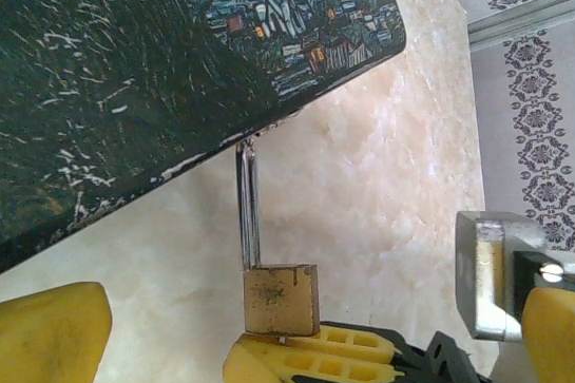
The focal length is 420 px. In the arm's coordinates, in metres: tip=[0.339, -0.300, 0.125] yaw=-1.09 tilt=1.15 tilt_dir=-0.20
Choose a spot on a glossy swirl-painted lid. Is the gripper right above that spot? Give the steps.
Glossy swirl-painted lid: at (156, 30)
Going straight down, the gripper lands at: (232, 305)
Error right in the image ≈ -0.034 m
Error up in the image ≈ 0.064 m
Image right, in the arm's axes = (cos(yaw), sin(yaw)) = (cos(-1.09), sin(-1.09)) = (0.462, -0.887)
Image up, in the arm's axes = (-sin(yaw), cos(yaw)) = (0.887, 0.462)
Move = error right · image right + error up · image up = -0.034 · (0.462, -0.887) + 0.064 · (0.887, 0.462) = (0.041, 0.060) m
Goal = tip + move = (0.339, -0.300) + (0.041, 0.060) = (0.380, -0.240) m
Length of the move = √(0.041² + 0.060²) = 0.073 m
Lined up (within 0.02 m)? 0.073 ≥ 0.02, so no
